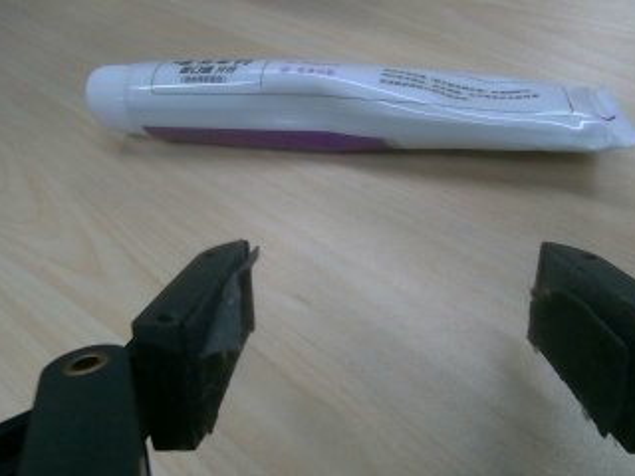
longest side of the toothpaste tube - 0.201m
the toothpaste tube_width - 0.029m
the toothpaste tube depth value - 0.149m
